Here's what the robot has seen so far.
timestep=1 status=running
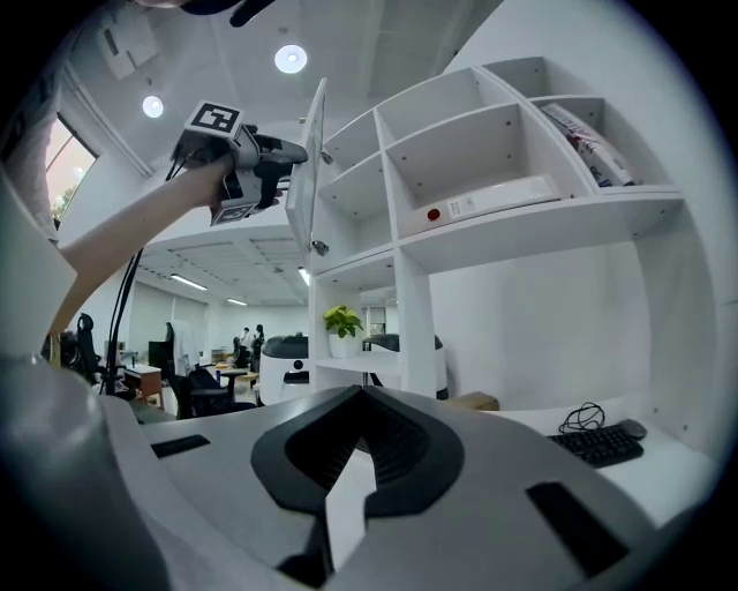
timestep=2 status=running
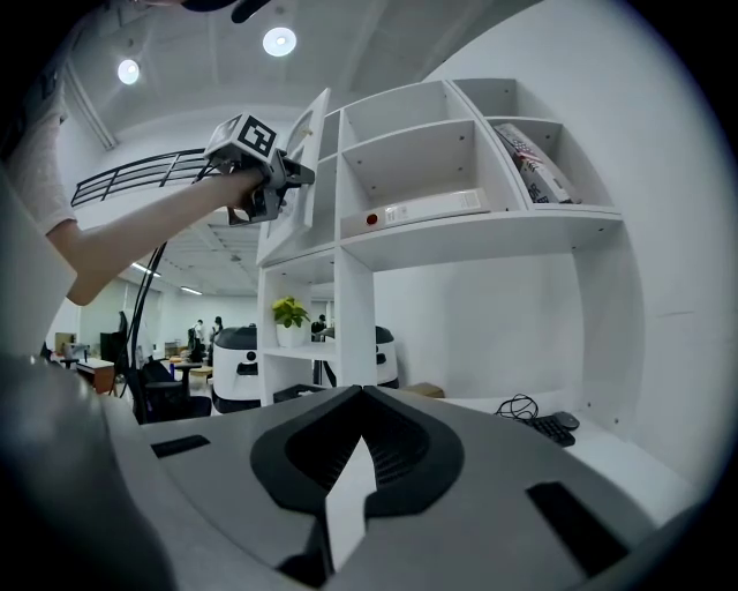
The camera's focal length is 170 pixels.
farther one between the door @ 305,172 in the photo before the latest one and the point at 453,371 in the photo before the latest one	point at 453,371 in the photo before the latest one
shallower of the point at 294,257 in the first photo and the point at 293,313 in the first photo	point at 294,257 in the first photo
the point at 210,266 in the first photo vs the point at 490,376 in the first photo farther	point at 210,266 in the first photo
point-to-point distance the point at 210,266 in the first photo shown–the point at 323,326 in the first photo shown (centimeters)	414.3
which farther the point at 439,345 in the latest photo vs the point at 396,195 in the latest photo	point at 439,345 in the latest photo
